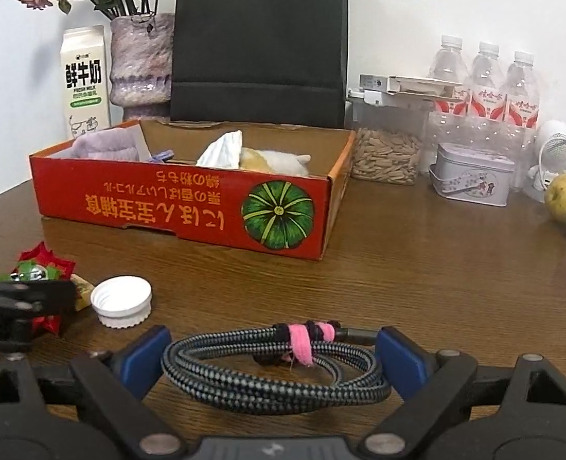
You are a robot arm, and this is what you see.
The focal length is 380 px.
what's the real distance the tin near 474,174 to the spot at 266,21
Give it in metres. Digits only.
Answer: 0.340
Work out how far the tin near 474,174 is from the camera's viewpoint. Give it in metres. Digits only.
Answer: 0.451
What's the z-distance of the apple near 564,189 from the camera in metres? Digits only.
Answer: 0.393
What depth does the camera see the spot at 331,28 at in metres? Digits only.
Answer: 0.436
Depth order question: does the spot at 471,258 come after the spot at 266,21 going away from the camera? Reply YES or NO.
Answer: NO
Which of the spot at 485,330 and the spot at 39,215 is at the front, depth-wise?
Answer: spot at 485,330
